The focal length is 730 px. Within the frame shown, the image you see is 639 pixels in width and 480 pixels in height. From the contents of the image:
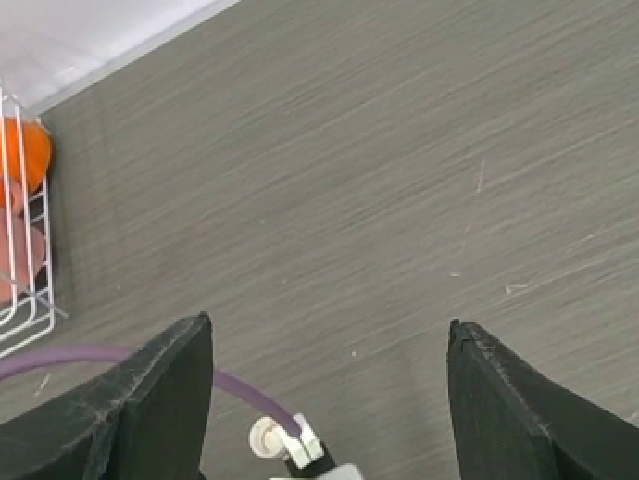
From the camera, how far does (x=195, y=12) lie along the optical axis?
30.83 inches

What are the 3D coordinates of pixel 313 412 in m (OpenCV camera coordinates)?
(-0.004, 0.129, 0.540)

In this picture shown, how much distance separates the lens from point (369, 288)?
560mm

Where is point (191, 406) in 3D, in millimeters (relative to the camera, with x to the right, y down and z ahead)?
(-23, 30, 132)

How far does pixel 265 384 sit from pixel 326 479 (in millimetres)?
213

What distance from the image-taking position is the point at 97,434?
0.280 feet

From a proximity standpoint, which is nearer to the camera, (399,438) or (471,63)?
(399,438)

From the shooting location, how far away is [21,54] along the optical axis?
0.80 meters

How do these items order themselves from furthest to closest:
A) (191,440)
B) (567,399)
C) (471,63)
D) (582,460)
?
(471,63) → (191,440) → (567,399) → (582,460)

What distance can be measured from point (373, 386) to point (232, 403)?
4.69 inches

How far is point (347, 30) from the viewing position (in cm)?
67.5

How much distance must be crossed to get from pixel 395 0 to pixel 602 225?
0.29 meters

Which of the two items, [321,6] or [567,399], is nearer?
[567,399]

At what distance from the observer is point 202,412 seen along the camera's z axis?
14.6 centimetres

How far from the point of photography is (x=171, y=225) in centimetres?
67.5

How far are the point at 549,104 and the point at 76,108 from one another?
511 mm

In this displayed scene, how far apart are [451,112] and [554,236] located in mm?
142

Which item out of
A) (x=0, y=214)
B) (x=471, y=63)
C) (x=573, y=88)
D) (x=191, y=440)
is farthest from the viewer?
(x=0, y=214)

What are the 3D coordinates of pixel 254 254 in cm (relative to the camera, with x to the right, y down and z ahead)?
(-5.5, 1.3, 62.0)

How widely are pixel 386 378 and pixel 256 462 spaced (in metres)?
0.12

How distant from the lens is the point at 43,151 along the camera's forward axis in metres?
0.76

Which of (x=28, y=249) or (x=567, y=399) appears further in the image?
(x=28, y=249)

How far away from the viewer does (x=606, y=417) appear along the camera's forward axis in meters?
0.09
